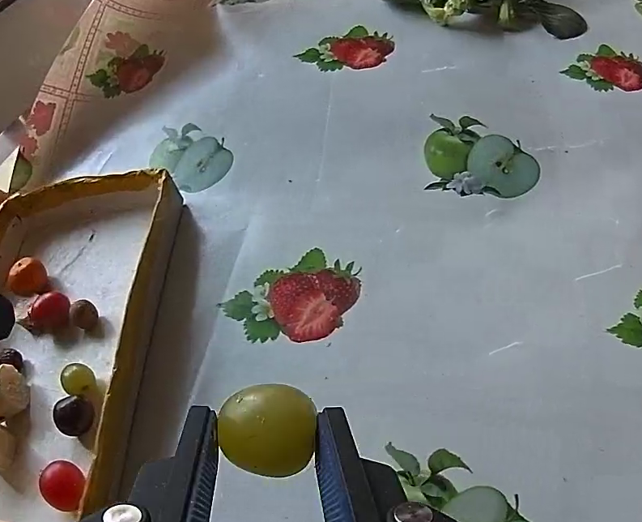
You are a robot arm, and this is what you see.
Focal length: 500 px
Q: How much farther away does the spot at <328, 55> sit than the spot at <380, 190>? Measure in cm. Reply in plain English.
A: 8.2 cm more distance.
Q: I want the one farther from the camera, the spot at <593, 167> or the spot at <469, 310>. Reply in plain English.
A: The spot at <593, 167> is further.
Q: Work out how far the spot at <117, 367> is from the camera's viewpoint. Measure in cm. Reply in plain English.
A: Roughly 27.4 cm.
